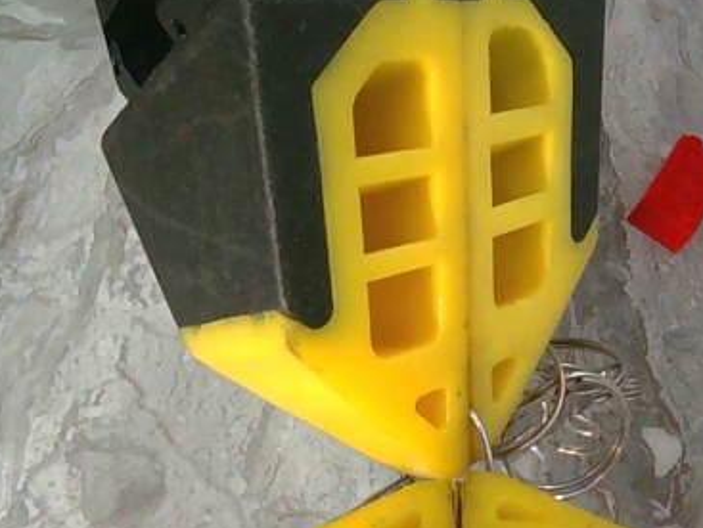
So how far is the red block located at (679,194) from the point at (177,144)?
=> 33.6cm.
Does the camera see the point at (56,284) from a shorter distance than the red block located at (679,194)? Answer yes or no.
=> Yes.
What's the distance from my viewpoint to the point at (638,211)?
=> 36.9cm.
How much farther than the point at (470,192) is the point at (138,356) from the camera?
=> 21.6cm.
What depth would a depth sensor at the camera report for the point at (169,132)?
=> 9.0cm.
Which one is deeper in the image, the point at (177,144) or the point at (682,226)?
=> The point at (682,226).
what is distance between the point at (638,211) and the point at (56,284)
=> 27.1cm.
